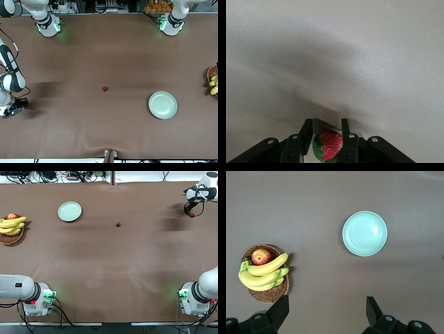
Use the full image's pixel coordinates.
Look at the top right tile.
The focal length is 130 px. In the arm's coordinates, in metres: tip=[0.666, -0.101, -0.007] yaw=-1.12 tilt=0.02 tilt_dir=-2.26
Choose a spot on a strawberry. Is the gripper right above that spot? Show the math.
Strawberry: pixel (328, 146)
Going straight down, the gripper lands at: (327, 130)
Error right in the picture ≈ 0.002 m
Error up in the picture ≈ -0.005 m
Picture right, in the arm's axes = (cos(yaw), sin(yaw)) = (cos(-1.12), sin(-1.12)) = (0.436, -0.900)
Picture up, in the arm's axes = (-sin(yaw), cos(yaw)) = (0.900, 0.436)
Move = error right × picture right + error up × picture up = 0.002 × (0.436, -0.900) + (-0.005) × (0.900, 0.436) = (-0.004, -0.004) m
New position = tip + move = (0.666, -0.101) + (-0.004, -0.004) = (0.662, -0.105) m
Distance to move = √((-0.004)² + (-0.004)²) = 0.006 m
Lined up (within 0.02 m)? 0.006 < 0.02, so yes
